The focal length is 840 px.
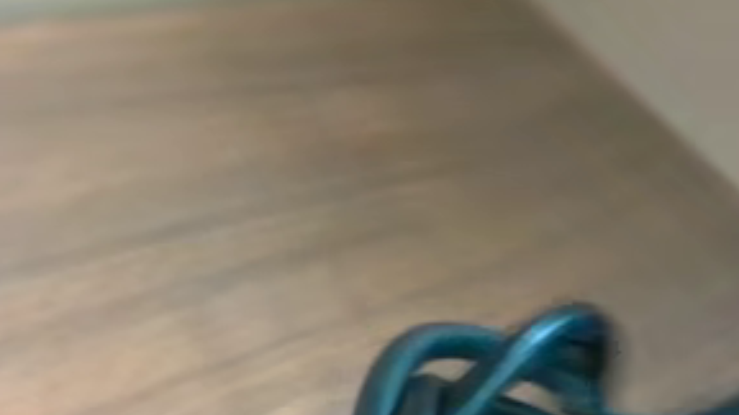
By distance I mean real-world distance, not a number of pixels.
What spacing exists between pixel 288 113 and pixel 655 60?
1.447ft

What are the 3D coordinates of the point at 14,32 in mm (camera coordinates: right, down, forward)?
(-273, -135, 636)

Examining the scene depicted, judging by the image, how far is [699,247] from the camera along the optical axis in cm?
75.9

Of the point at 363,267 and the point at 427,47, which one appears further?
the point at 427,47

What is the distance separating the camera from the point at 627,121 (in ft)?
2.880

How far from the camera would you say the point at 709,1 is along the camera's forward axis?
839 mm

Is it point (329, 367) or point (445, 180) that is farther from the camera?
point (445, 180)

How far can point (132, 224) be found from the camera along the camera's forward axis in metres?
0.547

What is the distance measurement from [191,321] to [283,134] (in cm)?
20.5

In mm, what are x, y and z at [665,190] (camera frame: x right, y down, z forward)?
(288, -16, 807)

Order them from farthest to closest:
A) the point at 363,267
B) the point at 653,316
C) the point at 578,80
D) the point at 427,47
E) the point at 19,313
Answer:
the point at 578,80 > the point at 427,47 > the point at 653,316 > the point at 363,267 > the point at 19,313

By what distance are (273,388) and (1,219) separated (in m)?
0.199

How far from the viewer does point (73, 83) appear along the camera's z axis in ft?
2.039

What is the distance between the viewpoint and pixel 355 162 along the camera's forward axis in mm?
672

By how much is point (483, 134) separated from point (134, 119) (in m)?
0.314

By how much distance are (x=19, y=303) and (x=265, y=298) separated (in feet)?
0.490

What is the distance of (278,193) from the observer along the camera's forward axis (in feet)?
2.023

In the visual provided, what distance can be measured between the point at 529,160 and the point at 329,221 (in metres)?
0.237

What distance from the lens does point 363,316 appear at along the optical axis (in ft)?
1.840

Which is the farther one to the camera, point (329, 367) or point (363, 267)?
point (363, 267)

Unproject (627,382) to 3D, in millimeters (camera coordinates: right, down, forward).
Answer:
(188, 128, 605)

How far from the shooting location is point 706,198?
2.711ft

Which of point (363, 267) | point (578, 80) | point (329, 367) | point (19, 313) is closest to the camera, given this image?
point (19, 313)
